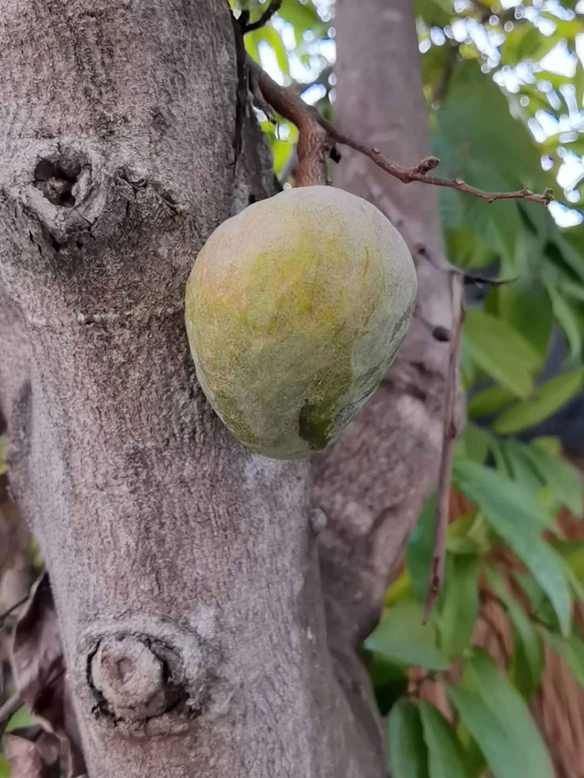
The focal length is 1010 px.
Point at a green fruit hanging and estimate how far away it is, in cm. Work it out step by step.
Pixel: (298, 317)
Edge pixels: (253, 450), (340, 191)
Apparent size = sqrt((340 - 253)**2 + (450 - 191)**2) = 273 px
Actual size ~ 8.5 cm
Depth = focal length * actual size / apparent size = 1010 * 8.5 / 273 = 31.4 cm
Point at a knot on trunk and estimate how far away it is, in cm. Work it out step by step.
Pixel: (133, 678)
Edge pixels: (99, 646), (167, 710)
Apparent size = sqrt((167 - 99)**2 + (710 - 646)**2) = 93 px
Actual size ~ 3.2 cm
Depth = focal length * actual size / apparent size = 1010 * 3.2 / 93 = 34.8 cm
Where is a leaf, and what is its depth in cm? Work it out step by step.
Pixel: (519, 530)
Edge pixels: (466, 461), (569, 626)
Apparent size = sqrt((569 - 466)**2 + (626 - 461)**2) = 195 px
Actual size ~ 9.7 cm
Depth = focal length * actual size / apparent size = 1010 * 9.7 / 195 = 50.2 cm
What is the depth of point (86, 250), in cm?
33.6
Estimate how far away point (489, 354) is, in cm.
57.8
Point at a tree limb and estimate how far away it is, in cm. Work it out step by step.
Pixel: (333, 137)
Edge pixels: (251, 72), (545, 205)
Apparent size = sqrt((545 - 251)**2 + (205 - 72)**2) = 323 px
Actual size ~ 11.8 cm
Depth = focal length * actual size / apparent size = 1010 * 11.8 / 323 = 36.9 cm
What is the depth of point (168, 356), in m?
0.354
